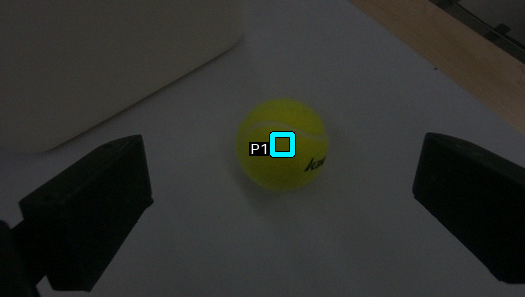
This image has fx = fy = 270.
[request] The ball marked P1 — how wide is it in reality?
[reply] 6.4 centimetres, roughly.
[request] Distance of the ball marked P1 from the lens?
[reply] Approximately 16.9 centimetres.
